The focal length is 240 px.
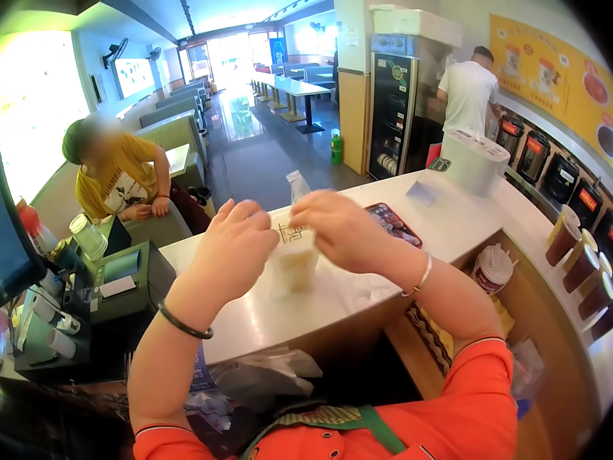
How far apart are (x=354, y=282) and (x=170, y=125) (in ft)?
8.865

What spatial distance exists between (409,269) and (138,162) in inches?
47.04

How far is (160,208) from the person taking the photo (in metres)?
0.972

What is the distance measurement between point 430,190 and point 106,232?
88.7cm

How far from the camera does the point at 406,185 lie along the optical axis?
2.145 feet

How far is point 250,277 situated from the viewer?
0.746ft

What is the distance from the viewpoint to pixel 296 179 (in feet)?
1.087

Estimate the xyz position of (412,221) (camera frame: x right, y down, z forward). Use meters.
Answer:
(0.259, -0.022, 0.533)

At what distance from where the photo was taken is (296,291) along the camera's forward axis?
39.1 cm

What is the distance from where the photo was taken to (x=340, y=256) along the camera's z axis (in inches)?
10.01

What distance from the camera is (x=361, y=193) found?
62.4 cm

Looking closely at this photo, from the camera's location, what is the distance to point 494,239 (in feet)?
1.849

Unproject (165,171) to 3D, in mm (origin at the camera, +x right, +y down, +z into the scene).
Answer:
(-692, -294, 986)

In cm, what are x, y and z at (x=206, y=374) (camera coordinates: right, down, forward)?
(-16.8, 24.6, 31.7)

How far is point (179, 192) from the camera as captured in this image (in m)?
1.251
